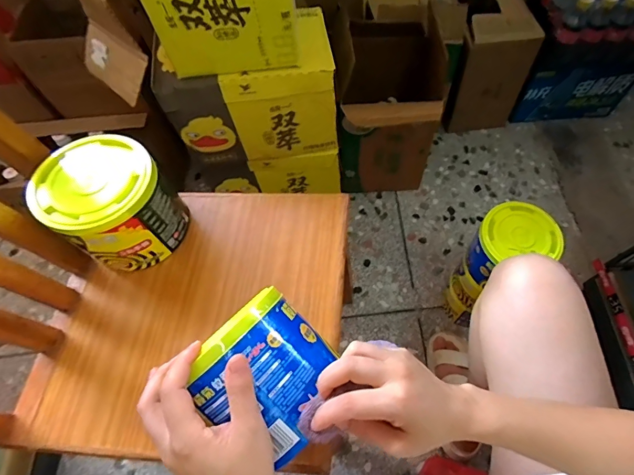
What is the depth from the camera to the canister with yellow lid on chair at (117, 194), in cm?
49.4
